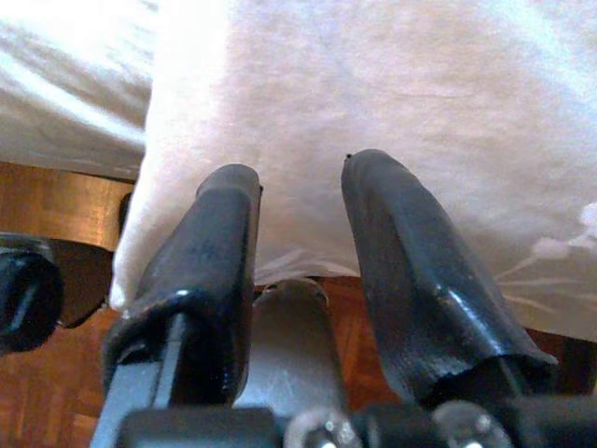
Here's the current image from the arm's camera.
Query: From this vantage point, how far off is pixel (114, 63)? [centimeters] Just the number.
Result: 18.0
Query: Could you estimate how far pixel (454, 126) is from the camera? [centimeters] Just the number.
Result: 14.0
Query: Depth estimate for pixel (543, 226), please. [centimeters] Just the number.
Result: 15.5
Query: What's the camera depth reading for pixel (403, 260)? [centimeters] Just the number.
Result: 6.2
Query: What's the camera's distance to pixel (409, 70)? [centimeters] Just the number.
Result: 13.3
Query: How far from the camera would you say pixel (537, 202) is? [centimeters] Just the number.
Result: 15.2
